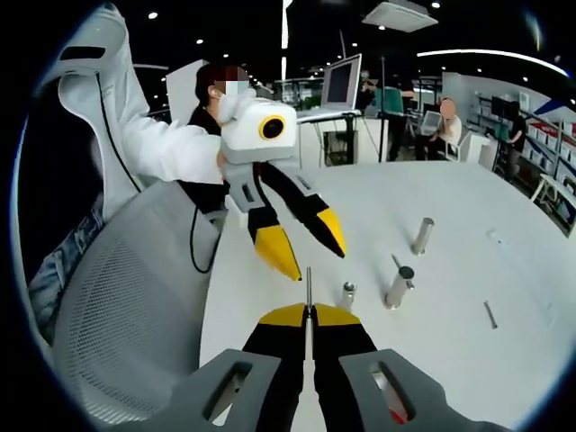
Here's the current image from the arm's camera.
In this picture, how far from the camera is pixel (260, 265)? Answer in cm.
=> 29.0 cm
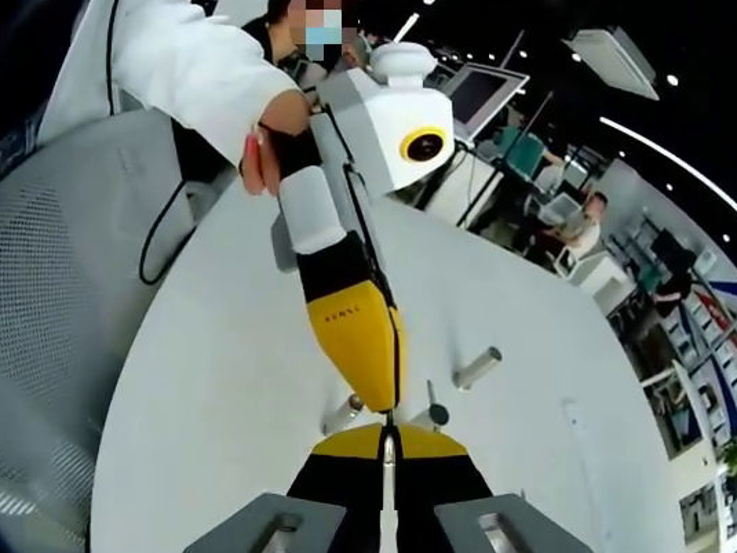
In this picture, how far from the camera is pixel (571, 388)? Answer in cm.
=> 39.8 cm
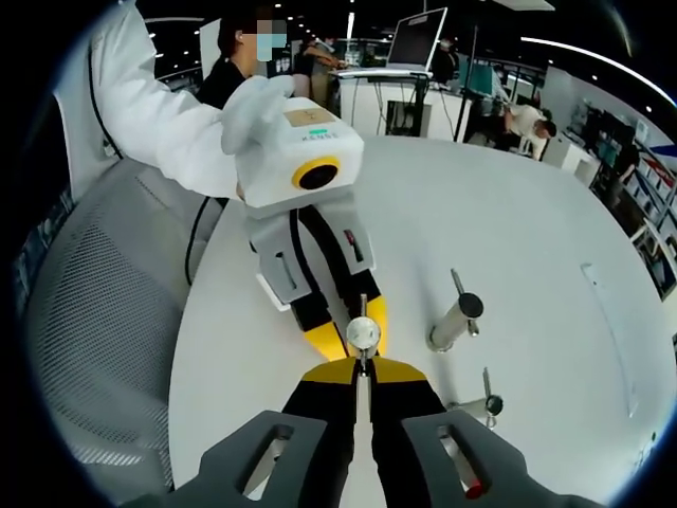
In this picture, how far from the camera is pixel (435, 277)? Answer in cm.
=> 21.8 cm
